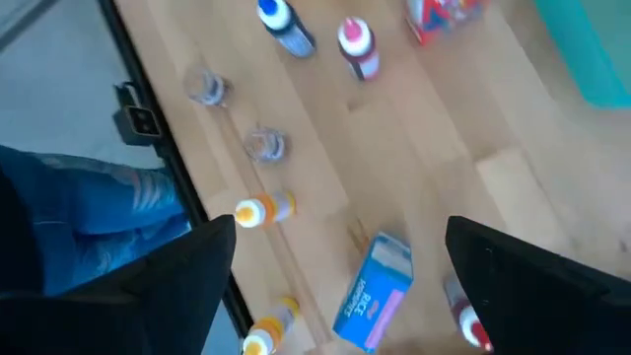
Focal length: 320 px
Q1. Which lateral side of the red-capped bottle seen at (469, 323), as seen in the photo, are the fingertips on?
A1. left

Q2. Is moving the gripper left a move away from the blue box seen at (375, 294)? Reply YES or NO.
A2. YES

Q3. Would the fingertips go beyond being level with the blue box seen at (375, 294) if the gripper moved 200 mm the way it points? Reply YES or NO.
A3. YES

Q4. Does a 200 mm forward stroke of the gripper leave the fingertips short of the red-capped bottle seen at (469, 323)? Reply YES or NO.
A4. NO

